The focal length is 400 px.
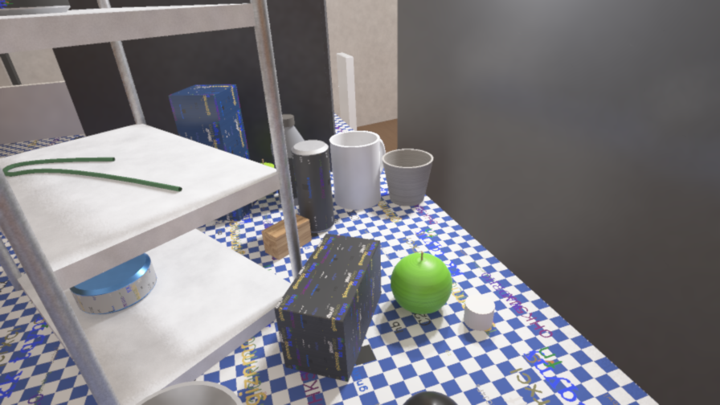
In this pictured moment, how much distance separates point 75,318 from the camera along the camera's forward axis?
280 mm

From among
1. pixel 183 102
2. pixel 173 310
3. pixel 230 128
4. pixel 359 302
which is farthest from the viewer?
pixel 230 128

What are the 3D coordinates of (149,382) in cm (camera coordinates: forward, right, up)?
(36.3, -19.3, -16.5)

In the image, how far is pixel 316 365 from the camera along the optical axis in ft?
1.232

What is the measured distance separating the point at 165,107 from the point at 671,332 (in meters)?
0.923

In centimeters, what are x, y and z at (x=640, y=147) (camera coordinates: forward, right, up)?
(59.6, 42.1, 8.3)

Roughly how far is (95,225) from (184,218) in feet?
0.223

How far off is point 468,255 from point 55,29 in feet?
1.582

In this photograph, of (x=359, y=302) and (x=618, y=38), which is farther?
(x=618, y=38)

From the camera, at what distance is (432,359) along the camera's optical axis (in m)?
0.393

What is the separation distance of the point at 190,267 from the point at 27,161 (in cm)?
21.3

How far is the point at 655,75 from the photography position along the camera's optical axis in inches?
21.87

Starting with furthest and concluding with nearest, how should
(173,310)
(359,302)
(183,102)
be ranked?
(183,102), (173,310), (359,302)

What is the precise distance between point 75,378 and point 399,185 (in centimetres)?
47.7

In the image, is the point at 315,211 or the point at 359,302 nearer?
the point at 359,302

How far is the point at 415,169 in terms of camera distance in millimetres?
629

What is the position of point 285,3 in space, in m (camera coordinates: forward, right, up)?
(0.666, -0.125, 0.334)

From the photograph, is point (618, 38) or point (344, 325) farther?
point (618, 38)

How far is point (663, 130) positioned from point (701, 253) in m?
0.176

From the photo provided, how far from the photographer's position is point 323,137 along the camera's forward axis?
779mm

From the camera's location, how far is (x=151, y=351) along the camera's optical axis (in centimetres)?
39.6

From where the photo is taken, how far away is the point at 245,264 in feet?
1.698

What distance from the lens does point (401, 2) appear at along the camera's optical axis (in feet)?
4.093
